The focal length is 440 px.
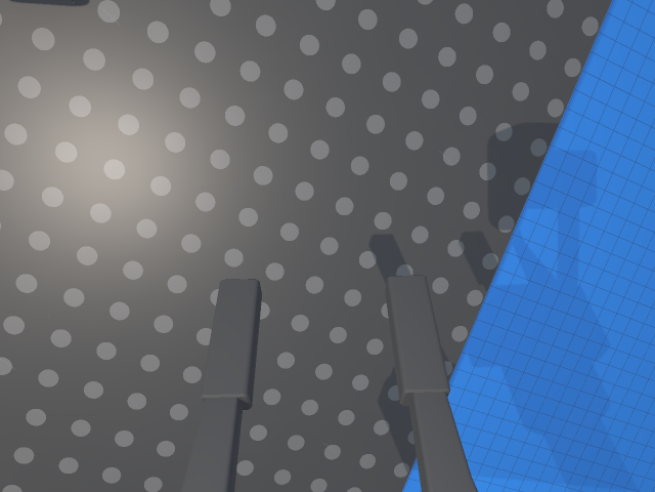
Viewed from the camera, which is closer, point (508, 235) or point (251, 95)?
point (251, 95)

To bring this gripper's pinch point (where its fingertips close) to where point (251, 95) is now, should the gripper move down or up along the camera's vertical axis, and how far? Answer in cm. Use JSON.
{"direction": "up", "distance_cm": 10.0}

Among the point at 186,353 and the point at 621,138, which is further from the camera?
the point at 621,138

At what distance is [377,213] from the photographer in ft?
0.936

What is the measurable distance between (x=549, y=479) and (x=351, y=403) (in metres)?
1.088

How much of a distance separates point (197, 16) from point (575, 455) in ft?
4.243

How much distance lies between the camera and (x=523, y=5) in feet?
0.906

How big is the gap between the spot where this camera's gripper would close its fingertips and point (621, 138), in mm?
1113

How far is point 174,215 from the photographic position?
268mm

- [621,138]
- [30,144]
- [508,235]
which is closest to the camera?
[30,144]

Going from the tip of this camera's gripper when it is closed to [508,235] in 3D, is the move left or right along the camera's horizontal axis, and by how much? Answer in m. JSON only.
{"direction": "right", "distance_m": 0.124}

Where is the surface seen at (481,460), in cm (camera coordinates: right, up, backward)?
(37.6, -52.3, -107.9)

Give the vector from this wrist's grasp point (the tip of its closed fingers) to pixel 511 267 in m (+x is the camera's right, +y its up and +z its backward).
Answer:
(0.417, -0.036, -0.877)

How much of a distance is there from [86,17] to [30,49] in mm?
35

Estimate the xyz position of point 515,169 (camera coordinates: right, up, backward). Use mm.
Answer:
(125, 51, -294)

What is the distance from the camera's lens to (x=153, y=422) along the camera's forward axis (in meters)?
0.288

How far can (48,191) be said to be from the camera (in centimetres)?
25.5

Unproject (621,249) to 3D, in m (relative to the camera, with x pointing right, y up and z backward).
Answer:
(0.689, -0.008, -1.035)

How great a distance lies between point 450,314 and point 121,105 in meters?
0.245

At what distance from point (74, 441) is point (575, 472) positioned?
4.073 feet

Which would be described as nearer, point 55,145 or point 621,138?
point 55,145

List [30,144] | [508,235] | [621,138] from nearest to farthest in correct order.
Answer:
[30,144]
[508,235]
[621,138]

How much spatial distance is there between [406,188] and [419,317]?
18.3cm

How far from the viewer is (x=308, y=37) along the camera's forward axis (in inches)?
10.29

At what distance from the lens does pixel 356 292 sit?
0.292m

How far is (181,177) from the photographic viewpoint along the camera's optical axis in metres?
0.265

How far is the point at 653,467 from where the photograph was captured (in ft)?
3.800
